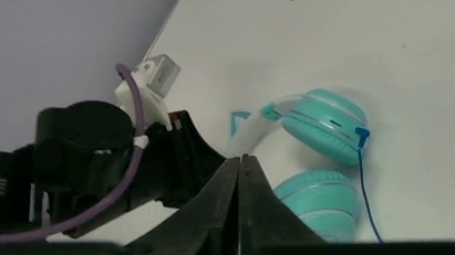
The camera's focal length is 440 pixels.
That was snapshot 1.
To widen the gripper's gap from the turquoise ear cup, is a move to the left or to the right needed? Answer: left
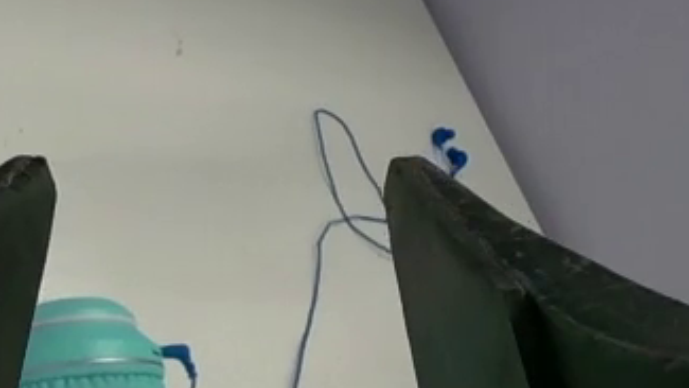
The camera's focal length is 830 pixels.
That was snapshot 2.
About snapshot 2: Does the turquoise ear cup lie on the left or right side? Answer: left
